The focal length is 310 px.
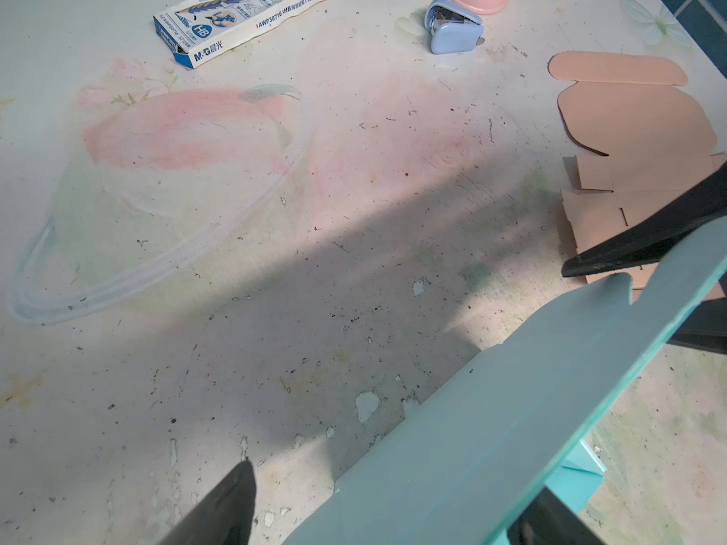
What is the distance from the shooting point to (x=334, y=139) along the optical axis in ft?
0.997

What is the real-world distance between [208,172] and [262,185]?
45 mm

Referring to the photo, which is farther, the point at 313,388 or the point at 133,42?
the point at 133,42

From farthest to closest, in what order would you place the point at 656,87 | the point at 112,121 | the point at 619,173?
1. the point at 656,87
2. the point at 619,173
3. the point at 112,121

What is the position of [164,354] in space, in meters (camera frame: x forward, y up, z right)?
(0.226, -0.056, -0.145)

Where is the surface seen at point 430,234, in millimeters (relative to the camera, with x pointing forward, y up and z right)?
(284, 32, 62)

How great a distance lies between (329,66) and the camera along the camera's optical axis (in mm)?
331

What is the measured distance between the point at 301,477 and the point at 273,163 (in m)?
0.242

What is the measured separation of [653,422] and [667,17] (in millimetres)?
521

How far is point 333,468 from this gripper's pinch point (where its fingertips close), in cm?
14.7

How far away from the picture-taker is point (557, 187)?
12.62 inches

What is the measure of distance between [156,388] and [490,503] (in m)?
0.233

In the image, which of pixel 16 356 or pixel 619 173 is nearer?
pixel 16 356

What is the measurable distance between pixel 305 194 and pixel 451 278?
0.148 meters

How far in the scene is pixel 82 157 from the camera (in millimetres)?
267

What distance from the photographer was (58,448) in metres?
0.201

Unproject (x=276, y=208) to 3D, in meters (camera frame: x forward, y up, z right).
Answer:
(0.273, 0.050, -0.075)

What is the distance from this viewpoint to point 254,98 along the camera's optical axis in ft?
1.007

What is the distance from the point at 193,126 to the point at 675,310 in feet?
1.122

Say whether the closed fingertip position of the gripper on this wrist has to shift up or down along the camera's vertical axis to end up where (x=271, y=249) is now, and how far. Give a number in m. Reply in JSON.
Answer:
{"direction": "up", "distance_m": 0.075}

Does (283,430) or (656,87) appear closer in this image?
(283,430)

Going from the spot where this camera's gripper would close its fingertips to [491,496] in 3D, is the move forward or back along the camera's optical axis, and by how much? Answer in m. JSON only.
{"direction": "back", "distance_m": 0.019}

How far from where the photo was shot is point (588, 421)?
0.231ft

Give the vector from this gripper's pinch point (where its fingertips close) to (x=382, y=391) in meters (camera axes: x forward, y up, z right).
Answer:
(0.145, -0.030, 0.012)

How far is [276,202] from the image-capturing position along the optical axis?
0.903 ft

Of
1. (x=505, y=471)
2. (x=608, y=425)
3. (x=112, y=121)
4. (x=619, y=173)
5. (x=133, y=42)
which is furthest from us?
(x=619, y=173)

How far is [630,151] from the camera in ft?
1.149
